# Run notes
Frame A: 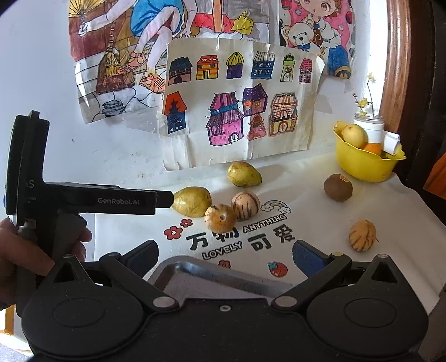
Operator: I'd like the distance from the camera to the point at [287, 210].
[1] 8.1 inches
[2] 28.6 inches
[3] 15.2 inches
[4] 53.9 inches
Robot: 3
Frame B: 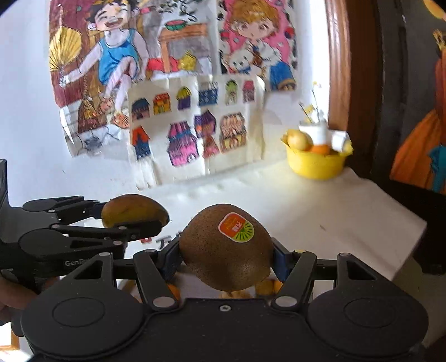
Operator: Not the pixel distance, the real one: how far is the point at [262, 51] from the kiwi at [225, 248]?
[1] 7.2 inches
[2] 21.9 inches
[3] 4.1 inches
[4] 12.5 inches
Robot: 2
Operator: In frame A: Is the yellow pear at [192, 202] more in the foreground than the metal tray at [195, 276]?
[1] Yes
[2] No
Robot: 2
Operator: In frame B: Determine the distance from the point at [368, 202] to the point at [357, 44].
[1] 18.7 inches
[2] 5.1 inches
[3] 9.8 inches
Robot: 1
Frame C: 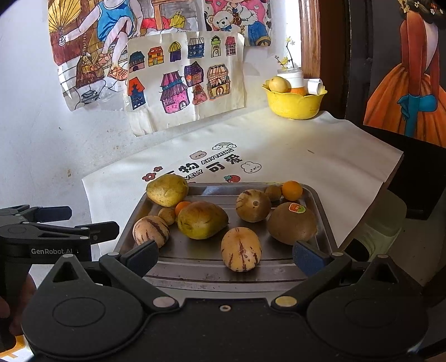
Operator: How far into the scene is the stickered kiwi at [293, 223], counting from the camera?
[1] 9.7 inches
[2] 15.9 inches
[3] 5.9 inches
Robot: 1
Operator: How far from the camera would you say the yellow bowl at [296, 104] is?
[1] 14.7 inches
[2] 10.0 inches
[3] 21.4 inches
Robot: 3
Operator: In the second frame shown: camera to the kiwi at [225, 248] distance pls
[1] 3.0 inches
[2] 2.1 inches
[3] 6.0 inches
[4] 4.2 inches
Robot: 4
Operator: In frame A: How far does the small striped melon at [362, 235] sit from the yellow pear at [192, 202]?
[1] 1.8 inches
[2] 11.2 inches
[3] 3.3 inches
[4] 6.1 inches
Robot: 2
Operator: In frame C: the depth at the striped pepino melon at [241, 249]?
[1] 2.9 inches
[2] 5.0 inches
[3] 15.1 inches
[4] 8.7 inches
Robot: 4
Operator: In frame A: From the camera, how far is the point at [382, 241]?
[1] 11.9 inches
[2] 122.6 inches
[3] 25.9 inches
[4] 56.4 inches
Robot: 1
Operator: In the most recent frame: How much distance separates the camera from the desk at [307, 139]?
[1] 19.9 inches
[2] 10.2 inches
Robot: 1
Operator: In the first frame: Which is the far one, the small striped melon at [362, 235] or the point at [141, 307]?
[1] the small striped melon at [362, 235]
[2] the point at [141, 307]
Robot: 1
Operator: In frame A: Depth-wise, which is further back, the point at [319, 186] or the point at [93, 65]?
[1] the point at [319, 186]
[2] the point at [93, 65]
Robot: 1
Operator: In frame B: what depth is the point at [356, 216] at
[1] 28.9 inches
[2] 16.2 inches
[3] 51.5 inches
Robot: 2
